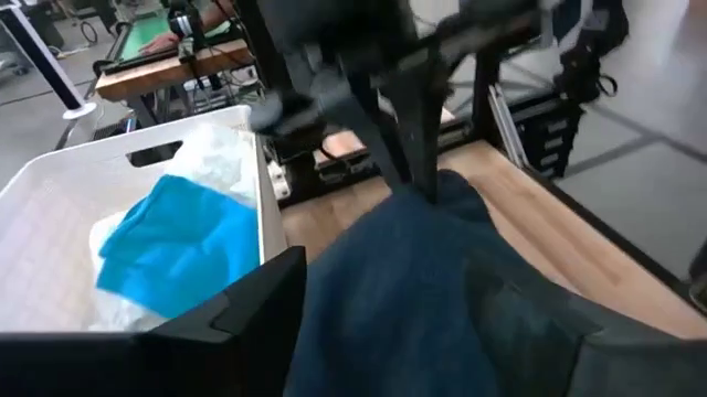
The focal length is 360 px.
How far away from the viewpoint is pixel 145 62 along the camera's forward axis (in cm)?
147.3

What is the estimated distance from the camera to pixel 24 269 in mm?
414

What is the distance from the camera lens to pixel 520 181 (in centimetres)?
62.3

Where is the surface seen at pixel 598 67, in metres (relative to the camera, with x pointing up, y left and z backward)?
(0.280, -0.504, -0.737)

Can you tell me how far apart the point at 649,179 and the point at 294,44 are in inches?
86.08

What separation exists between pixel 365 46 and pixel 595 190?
198.8cm

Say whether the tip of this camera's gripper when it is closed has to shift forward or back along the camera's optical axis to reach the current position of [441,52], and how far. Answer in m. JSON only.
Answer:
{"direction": "forward", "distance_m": 0.080}

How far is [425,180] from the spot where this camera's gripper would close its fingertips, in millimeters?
101

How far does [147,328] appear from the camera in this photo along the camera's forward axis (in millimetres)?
357

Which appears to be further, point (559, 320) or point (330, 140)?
point (330, 140)

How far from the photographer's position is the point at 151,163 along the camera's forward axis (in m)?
0.519

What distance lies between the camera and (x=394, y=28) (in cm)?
19.3

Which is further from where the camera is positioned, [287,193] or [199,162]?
[287,193]

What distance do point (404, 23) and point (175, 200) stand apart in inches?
13.51

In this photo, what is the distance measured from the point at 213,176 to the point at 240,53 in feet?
3.704

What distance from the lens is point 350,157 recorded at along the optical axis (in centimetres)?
71.8

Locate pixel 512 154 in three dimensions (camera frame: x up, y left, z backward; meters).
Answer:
(0.088, -0.292, -0.670)

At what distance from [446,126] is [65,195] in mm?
663

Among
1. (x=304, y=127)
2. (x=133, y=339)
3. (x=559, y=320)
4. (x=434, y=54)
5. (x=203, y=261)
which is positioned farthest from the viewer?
(x=203, y=261)

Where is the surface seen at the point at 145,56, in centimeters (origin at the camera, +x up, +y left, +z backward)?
(60.4, 87.8, -147.2)

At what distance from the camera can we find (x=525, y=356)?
0.243ft

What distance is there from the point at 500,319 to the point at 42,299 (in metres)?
0.544

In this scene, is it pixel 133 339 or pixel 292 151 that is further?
pixel 292 151

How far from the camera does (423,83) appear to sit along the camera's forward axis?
0.194 m

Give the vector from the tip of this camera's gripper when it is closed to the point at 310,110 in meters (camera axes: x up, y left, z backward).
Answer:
(0.084, 0.042, -0.145)

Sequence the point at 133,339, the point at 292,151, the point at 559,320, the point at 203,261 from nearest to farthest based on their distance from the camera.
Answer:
the point at 133,339
the point at 559,320
the point at 203,261
the point at 292,151

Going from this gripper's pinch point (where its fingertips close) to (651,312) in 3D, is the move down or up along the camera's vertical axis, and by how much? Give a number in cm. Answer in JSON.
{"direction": "down", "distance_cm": 11.3}
